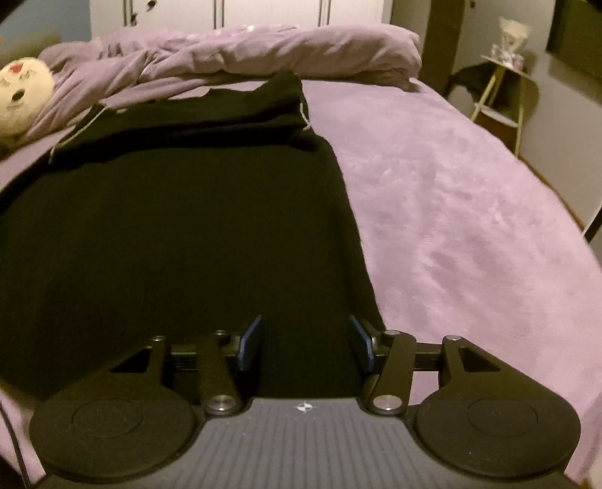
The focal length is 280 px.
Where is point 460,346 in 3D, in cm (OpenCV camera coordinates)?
(5.2, 3.1, 7.9)

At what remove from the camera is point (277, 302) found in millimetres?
162

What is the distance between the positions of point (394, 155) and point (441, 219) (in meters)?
0.13

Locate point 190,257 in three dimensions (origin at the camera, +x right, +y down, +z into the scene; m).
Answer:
(-0.081, 0.002, 0.187)

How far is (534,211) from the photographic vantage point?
0.863 feet

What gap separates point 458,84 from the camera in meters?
1.71

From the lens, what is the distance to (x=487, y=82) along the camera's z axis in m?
1.43

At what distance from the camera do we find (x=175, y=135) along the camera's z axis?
308mm

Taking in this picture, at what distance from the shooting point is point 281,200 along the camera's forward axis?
23.3 cm

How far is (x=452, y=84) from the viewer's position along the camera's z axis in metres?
1.78

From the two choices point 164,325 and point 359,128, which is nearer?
point 164,325

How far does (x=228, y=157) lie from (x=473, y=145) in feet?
1.30

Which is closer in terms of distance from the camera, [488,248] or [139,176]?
[488,248]

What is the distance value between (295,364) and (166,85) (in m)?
0.75

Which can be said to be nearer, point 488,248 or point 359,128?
point 488,248

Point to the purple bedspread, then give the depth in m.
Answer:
[470,210], 0.248 m

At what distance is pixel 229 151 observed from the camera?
29.9cm

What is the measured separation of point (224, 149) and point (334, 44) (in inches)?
19.33
